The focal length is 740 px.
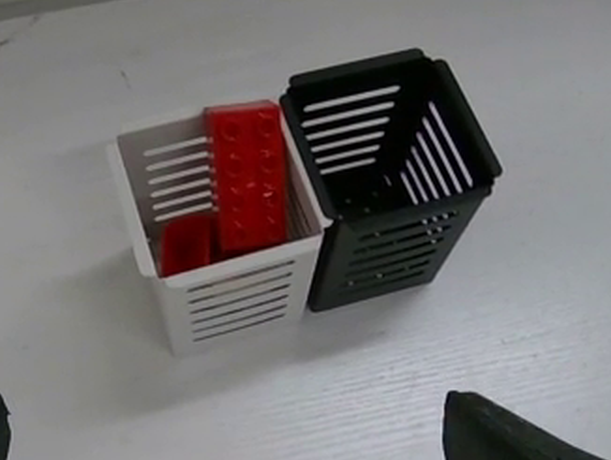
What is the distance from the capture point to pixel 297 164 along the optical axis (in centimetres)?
33.6

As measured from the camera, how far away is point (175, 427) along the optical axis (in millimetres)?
378

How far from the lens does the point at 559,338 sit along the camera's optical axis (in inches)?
16.71

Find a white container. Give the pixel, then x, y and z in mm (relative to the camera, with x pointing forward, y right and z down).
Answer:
(225, 295), at (342, -38, 31)

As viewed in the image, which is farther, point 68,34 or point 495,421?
point 68,34

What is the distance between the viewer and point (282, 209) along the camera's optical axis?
34.8cm

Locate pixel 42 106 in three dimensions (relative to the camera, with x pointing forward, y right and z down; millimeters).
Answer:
(467, -168, -78)

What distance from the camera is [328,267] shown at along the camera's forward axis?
1.181 ft

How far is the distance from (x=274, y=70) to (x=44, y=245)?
18.8 centimetres

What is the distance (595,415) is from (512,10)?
0.287 meters

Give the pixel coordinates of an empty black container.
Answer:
(394,205)

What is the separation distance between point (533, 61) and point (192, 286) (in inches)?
12.51

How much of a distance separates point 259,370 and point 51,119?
8.26 inches

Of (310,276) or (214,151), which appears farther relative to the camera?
(310,276)

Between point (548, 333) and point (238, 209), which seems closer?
point (238, 209)

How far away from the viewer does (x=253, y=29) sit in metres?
0.513

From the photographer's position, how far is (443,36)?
0.524 meters

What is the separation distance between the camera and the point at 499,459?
0.384 feet

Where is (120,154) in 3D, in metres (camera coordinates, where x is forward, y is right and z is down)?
(0.344, -0.086, -0.035)
